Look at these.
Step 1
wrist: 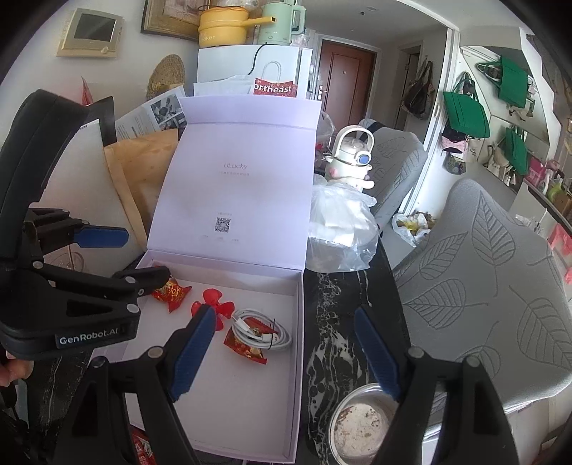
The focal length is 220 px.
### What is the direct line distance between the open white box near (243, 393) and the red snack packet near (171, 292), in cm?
15.7

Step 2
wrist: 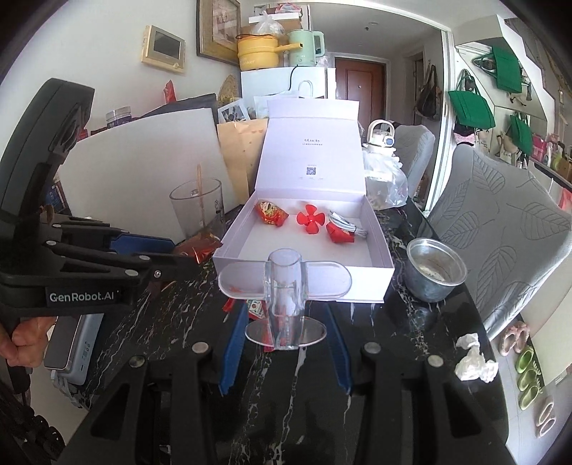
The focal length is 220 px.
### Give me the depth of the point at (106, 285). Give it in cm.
7.1

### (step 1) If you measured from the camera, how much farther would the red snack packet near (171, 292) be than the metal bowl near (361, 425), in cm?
8.5

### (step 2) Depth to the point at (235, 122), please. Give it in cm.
42.9

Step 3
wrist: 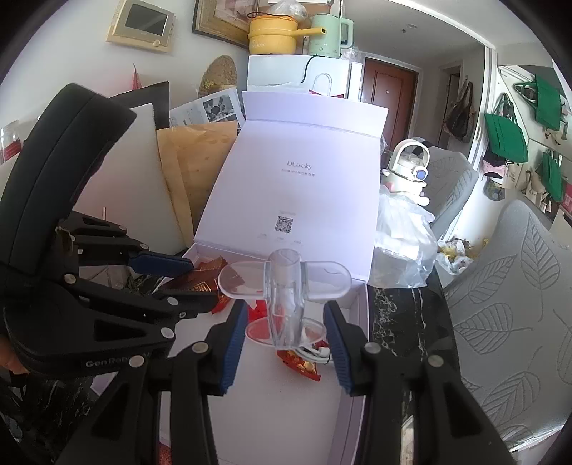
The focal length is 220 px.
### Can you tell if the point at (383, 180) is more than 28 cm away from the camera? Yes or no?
yes

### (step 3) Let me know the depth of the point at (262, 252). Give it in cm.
25.9

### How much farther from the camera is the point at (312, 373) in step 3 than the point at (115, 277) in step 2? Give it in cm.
11.0

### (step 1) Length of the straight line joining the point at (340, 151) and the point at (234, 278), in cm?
33.6

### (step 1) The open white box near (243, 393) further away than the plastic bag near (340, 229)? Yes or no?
no

